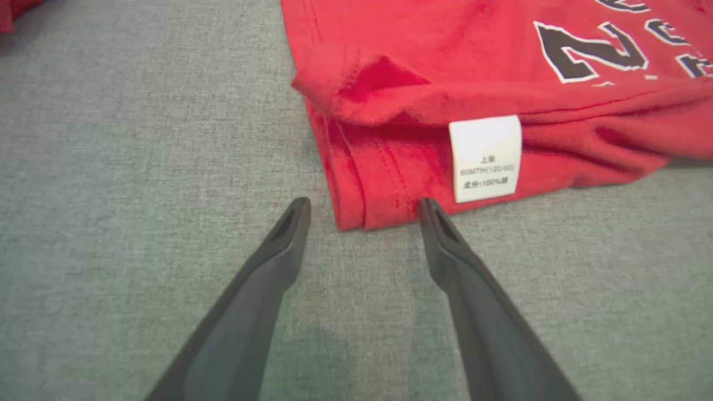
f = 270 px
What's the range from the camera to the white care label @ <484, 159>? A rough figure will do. 4 inches
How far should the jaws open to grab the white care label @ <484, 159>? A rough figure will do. 1 inch
